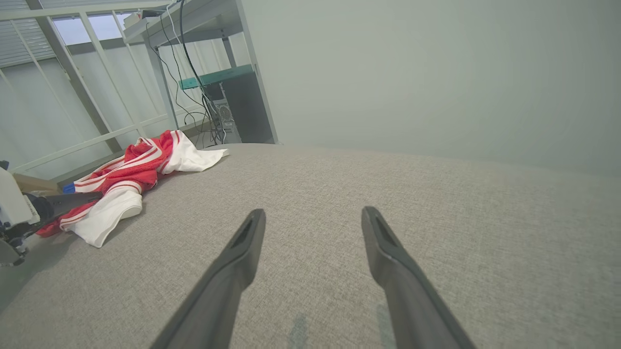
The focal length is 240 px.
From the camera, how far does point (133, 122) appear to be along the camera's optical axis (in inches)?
80.67

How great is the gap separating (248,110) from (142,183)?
54.03 inches

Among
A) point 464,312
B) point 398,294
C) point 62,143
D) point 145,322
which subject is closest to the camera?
point 398,294

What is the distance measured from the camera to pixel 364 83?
0.575 metres

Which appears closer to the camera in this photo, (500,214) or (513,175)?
(500,214)

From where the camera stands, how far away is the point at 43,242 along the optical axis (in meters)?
0.293

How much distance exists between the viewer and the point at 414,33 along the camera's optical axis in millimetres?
465

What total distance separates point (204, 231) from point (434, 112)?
0.516m

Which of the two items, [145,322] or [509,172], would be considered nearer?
[145,322]

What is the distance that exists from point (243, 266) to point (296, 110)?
72.8 cm

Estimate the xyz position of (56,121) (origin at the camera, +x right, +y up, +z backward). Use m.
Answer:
(-1.874, 0.542, -1.696)

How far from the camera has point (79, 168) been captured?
182.2cm

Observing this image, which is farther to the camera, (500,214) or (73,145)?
(73,145)

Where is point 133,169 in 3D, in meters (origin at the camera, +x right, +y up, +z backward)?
(-0.248, 0.036, -0.333)

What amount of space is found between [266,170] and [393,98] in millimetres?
388

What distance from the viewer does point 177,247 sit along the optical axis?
0.701 ft

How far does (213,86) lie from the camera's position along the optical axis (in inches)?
54.57

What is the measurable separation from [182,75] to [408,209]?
2.728 m

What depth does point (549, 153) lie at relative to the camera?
16.82 inches

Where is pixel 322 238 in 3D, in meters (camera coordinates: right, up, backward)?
(0.010, -0.034, -0.186)

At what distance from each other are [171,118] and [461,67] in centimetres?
156.0

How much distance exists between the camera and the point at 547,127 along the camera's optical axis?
412 mm

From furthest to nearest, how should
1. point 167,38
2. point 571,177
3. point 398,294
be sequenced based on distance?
point 167,38 > point 571,177 > point 398,294
